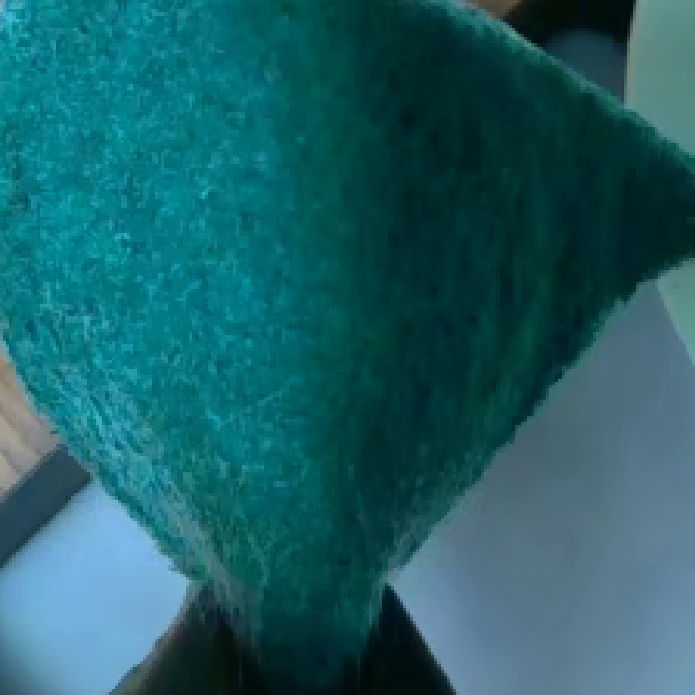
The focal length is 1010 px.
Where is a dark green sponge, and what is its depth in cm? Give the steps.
Position in the image: (321, 212)
Endpoints: (62, 437), (462, 4)
Size in the image = sqrt((462 - 62)^2 + (437 - 4)^2) = 589 px
Real size ≈ 4.9 cm
Depth = focal length * real size / size in the image = 1010 * 4.9 / 589 = 8.4 cm
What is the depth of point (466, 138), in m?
0.081
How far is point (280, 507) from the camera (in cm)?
7.8
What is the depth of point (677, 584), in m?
0.267
